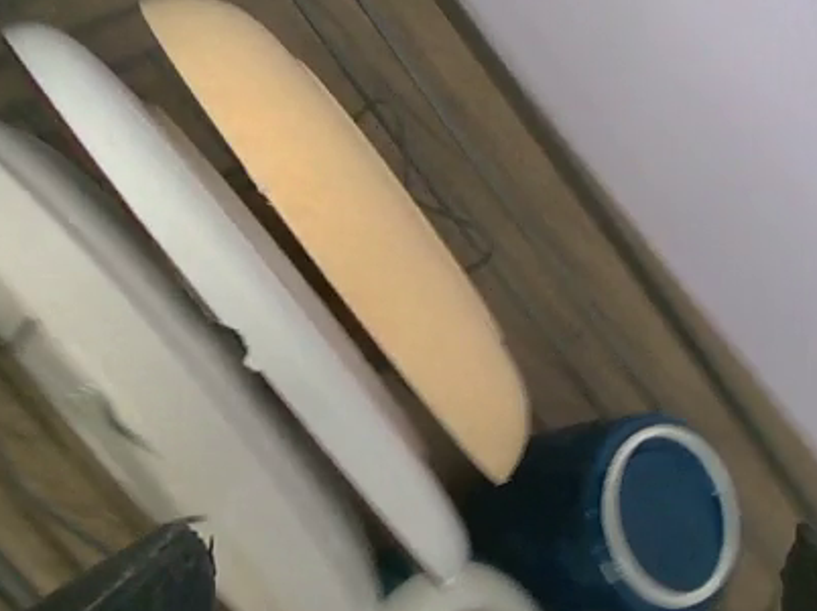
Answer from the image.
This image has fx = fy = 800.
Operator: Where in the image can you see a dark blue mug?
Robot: 624,522
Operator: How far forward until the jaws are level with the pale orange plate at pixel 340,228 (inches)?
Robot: 4.0 in
